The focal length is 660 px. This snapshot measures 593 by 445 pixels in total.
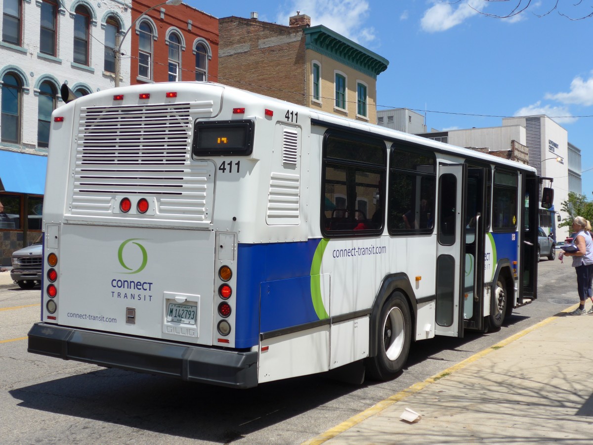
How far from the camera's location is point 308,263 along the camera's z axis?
19.6 ft

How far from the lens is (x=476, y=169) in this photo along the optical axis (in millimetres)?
9359

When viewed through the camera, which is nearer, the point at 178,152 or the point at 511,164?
the point at 178,152

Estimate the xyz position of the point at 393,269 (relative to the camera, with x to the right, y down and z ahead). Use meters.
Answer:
(1.10, 0.54, 7.51)

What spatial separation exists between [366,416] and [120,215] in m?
2.86

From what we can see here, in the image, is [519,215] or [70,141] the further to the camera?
[519,215]

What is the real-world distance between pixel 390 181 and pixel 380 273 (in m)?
1.04

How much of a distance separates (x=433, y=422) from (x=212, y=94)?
3367 mm

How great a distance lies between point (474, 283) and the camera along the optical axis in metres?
9.38

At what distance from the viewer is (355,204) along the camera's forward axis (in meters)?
6.77

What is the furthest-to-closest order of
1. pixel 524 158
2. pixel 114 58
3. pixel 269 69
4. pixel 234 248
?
pixel 524 158, pixel 269 69, pixel 114 58, pixel 234 248

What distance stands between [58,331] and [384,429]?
3083mm

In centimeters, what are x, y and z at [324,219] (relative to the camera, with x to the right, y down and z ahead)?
(26, -3, 625)

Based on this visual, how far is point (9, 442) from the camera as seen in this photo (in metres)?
5.22

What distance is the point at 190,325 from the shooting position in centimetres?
554

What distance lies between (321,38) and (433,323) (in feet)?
92.5

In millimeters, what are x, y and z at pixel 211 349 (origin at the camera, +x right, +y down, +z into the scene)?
(-691, 1027, 5363)

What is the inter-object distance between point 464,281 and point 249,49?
102 ft

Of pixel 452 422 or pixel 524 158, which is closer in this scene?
pixel 452 422

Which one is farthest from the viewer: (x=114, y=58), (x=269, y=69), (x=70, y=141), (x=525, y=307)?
(x=269, y=69)

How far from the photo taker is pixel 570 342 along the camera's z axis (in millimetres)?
9281

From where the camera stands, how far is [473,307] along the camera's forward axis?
9.45 m

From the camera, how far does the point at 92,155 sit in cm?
620
